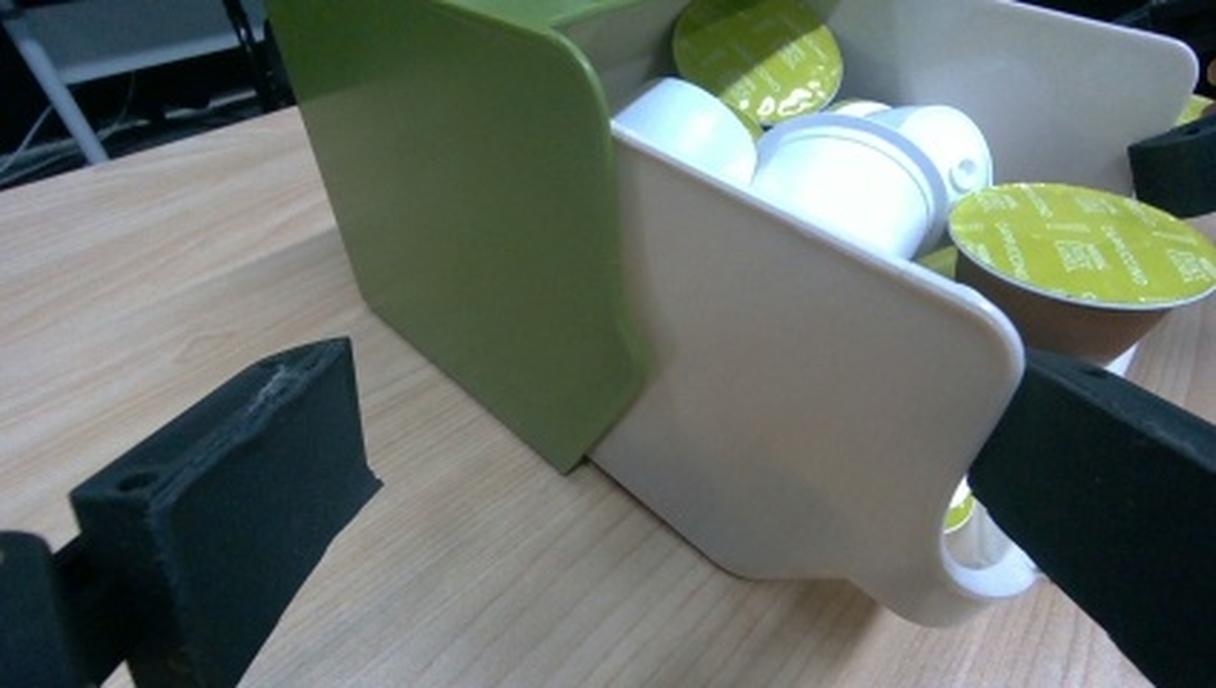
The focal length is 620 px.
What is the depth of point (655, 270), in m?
0.122
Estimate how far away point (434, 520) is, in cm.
18.3
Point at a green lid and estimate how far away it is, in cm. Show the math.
Pixel: (758, 53)
Edge pixels: (678, 63), (841, 63)
Size in the image = 841 - 678 = 163 px
Real size ≈ 5.3 cm
Distance = focal length × real size / size in the image = 620 × 5.3 / 163 = 20.2 cm
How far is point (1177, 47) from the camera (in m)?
0.150
